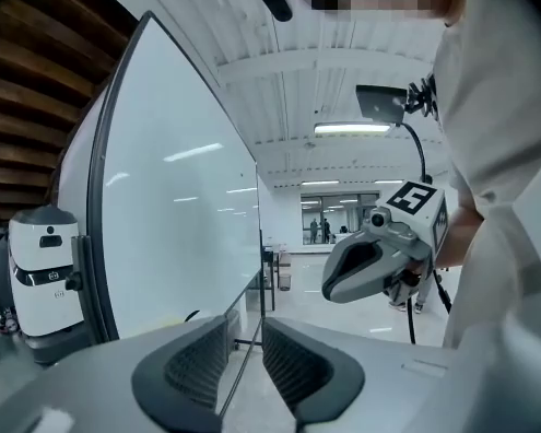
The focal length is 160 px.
[request] Using depth, how far is the spot at pixel (137, 309) from the spot at pixel (344, 156) (metres)? Digits only.
[reply] 4.70
[request] Is the spot at pixel (374, 308) more remote from the camera than the spot at pixel (235, 332)?
[reply] yes
[request] Would you say the spot at pixel (294, 291) sits under 7 metres away from the camera?
[reply] yes
[request] Report the depth value at the spot at pixel (253, 323). Use metres. Digits only.
[reply] 1.72
[request] need distance the spot at pixel (235, 332) to the spot at pixel (385, 305)
Use metres. Digits only.
[reply] 2.19
[request] How far does the spot at pixel (137, 309) lie from the point of view of this shot (metres)? Digits only.
[reply] 0.19
[request] In this image, which is closer: the spot at pixel (385, 305) or the spot at pixel (344, 156)?
[reply] spot at pixel (385, 305)
[request] Please compute the straight-line distance between the spot at pixel (374, 308) and the spot at pixel (294, 291). Use metres. Digits only.
[reply] 1.33
